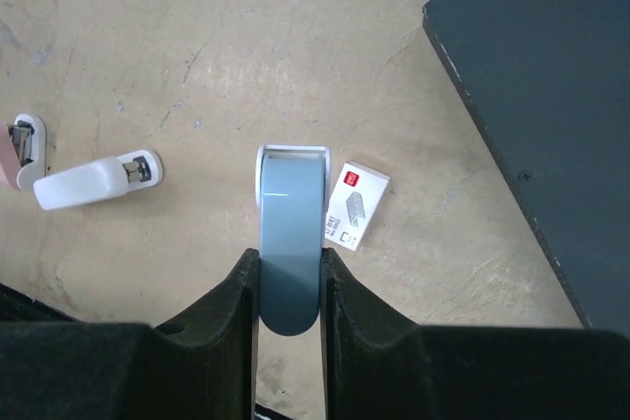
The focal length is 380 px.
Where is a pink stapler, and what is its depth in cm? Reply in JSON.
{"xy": [10, 144], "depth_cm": 31.1}
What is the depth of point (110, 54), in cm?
29.3
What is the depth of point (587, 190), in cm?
18.4
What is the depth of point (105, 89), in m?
0.303
